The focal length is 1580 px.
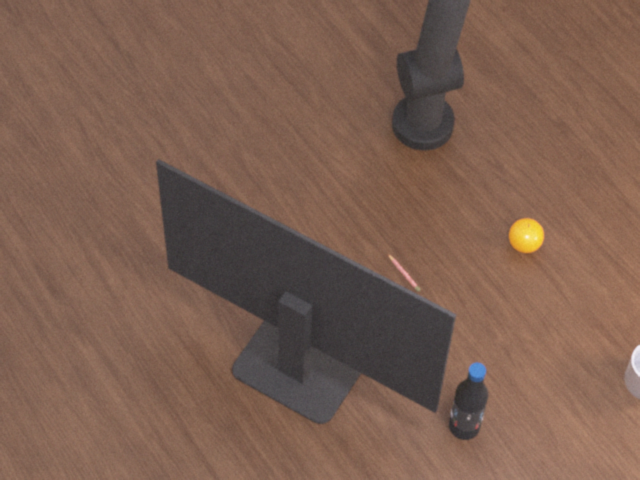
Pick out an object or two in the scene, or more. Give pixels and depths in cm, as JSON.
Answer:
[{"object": "bottle", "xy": [469, 404], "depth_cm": 286.5}]

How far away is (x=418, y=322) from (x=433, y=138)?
74.9 cm

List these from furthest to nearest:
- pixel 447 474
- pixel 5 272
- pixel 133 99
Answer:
pixel 133 99 → pixel 5 272 → pixel 447 474

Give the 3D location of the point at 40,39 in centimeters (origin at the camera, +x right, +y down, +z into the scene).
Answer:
(-61.2, -43.9, 346.7)

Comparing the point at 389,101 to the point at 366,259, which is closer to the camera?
the point at 366,259

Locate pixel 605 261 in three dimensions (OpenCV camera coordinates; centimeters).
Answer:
(57.7, 4.3, 320.1)

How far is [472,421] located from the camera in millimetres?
2918

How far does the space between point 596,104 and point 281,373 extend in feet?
3.081

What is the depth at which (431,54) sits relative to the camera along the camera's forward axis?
3.074 meters

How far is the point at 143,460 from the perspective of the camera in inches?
116.18

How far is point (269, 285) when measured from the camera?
2847 mm

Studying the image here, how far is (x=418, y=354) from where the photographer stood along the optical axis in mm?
2739

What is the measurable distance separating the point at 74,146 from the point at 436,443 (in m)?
0.994

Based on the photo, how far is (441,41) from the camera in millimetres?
3022

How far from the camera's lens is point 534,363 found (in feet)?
10.091

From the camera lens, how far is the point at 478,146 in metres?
3.343

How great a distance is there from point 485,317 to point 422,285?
0.464ft
